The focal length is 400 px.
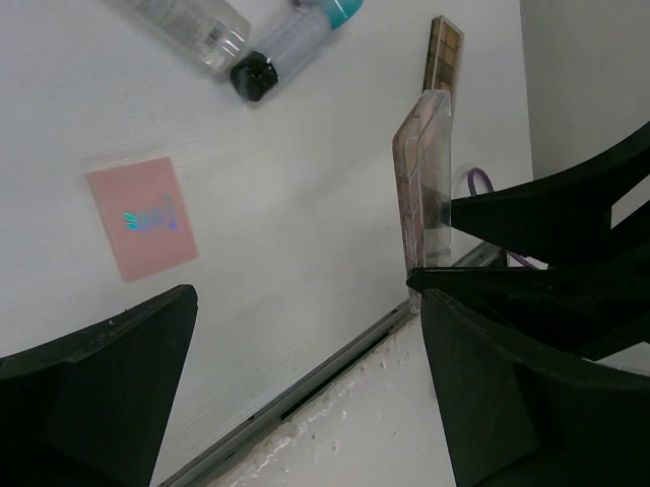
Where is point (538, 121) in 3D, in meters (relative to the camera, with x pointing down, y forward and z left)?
(-0.228, 0.698, -0.387)

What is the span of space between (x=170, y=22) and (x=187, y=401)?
26.1cm

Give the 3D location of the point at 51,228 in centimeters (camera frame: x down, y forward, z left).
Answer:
(-1.2, 23.3, 16.0)

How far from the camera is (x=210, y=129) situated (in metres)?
0.29

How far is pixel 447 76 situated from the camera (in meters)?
0.46

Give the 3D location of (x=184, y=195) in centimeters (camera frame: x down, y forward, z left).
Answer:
(-3.9, 28.3, 9.8)

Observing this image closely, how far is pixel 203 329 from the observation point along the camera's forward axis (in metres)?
0.30

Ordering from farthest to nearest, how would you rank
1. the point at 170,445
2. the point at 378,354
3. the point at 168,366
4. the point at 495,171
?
the point at 495,171 > the point at 378,354 > the point at 170,445 > the point at 168,366

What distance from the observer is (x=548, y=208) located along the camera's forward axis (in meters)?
0.22

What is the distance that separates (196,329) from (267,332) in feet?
0.21

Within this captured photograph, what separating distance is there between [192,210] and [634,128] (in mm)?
677

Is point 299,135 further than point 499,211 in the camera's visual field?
Yes

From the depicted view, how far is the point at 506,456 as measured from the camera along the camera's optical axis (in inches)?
3.18

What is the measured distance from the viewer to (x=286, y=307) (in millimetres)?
352

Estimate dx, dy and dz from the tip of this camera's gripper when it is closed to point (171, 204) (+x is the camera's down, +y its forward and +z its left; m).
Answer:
(-0.049, 0.127, 0.099)

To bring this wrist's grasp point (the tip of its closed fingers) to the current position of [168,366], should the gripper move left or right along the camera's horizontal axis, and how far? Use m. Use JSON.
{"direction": "left", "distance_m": 0.043}

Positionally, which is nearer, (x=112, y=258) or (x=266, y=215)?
(x=112, y=258)

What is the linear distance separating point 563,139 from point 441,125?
2.011ft

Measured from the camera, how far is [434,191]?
21.7 centimetres

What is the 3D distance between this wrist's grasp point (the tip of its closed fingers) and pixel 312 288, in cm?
22.0

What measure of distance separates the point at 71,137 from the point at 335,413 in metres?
0.33

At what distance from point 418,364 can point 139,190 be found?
0.38m

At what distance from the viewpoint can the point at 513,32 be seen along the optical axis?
56.5 centimetres

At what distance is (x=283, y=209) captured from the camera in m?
0.34

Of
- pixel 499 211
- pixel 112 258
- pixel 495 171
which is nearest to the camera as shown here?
pixel 499 211

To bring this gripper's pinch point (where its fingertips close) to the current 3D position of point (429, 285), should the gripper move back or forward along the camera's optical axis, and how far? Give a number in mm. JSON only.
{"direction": "forward", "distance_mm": 65}
